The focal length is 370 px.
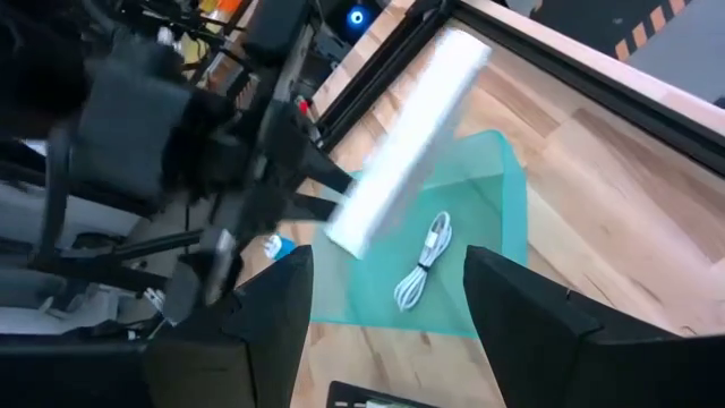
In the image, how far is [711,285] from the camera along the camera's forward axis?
248 millimetres

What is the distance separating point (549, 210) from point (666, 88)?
13.4cm

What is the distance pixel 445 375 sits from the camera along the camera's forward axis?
1.162 ft

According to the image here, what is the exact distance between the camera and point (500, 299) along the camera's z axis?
0.085 m

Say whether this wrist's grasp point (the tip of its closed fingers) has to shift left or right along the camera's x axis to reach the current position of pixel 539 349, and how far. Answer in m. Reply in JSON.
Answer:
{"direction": "right", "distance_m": 0.024}

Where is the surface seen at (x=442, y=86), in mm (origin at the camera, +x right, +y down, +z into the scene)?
(37, -52, 164)

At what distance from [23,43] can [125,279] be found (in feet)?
2.142

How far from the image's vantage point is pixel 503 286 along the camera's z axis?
8.3 centimetres

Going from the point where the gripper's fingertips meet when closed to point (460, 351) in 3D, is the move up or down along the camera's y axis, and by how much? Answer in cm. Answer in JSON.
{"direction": "down", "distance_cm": 12.5}

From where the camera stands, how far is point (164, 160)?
0.151m

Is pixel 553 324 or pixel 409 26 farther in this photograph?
pixel 409 26

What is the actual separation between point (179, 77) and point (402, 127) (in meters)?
0.098

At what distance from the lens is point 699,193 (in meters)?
0.271

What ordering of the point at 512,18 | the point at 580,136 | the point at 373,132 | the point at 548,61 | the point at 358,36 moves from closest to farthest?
the point at 580,136 < the point at 548,61 < the point at 512,18 < the point at 373,132 < the point at 358,36

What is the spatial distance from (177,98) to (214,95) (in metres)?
0.040

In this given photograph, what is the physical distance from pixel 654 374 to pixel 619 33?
1.634 metres

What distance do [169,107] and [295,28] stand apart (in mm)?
75

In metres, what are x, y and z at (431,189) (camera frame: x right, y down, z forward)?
(0.088, -0.016, 0.456)

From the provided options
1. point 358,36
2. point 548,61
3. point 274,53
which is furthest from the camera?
point 358,36

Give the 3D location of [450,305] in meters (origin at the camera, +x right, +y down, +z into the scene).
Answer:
(0.093, 0.105, 0.379)

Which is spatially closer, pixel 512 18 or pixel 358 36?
pixel 512 18

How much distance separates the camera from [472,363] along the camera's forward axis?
0.341 m

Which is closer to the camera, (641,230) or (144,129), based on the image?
(144,129)

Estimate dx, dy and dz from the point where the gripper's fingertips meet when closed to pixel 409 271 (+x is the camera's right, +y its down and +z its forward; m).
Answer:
(0.048, 0.061, 0.321)

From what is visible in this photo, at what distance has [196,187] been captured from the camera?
18.6 cm

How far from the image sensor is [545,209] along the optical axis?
0.347 metres

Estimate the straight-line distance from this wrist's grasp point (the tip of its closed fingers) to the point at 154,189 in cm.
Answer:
10.8
